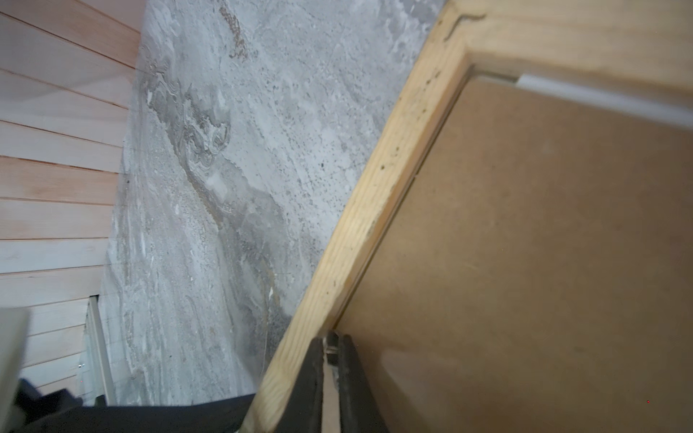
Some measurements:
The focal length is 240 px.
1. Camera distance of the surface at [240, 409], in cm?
11.9 centimetres.
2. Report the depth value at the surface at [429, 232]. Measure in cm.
7.8 centimetres.
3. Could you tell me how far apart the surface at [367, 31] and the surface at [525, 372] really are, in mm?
131 millimetres.
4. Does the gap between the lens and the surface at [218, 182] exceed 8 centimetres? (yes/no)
Yes.
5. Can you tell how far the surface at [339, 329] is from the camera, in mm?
98 millimetres.
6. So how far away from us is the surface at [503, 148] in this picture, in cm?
6.7 centimetres.
